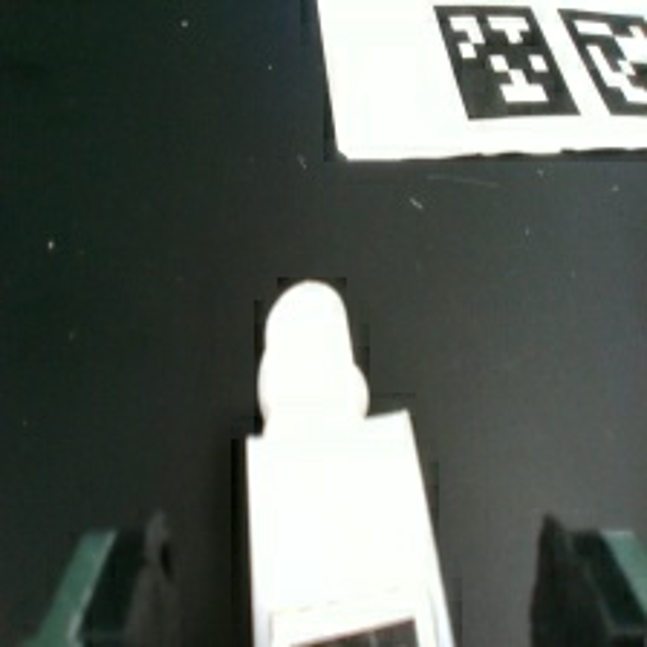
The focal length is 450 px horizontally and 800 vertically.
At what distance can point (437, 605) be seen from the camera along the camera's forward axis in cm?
7.2

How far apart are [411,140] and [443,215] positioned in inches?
0.93

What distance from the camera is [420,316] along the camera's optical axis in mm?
136

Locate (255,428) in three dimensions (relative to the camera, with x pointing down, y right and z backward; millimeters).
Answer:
(16, -19, -116)

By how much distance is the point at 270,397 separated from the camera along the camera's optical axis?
0.099 metres

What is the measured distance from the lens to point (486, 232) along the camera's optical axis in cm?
15.3

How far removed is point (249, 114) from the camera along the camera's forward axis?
16.5 cm

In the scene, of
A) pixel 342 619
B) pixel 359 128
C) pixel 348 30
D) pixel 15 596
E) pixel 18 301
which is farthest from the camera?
pixel 348 30

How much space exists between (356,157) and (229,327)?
0.198 feet

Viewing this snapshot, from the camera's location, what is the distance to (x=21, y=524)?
4.00 inches

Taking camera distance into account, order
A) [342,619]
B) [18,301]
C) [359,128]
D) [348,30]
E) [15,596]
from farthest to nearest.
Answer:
[348,30]
[359,128]
[18,301]
[15,596]
[342,619]

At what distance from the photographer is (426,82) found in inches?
7.20

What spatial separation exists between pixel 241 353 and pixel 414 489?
6.1 centimetres

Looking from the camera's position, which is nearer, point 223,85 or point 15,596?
point 15,596

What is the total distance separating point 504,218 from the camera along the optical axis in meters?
0.157

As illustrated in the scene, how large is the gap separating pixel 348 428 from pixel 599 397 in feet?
0.287

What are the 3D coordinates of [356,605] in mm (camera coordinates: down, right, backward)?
(25, 4, -71)

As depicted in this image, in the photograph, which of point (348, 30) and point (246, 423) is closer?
point (246, 423)

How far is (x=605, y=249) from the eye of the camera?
0.155 metres

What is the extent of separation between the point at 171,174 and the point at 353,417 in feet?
0.283

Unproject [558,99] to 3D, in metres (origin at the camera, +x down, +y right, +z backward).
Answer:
(-0.050, 0.094, -0.187)
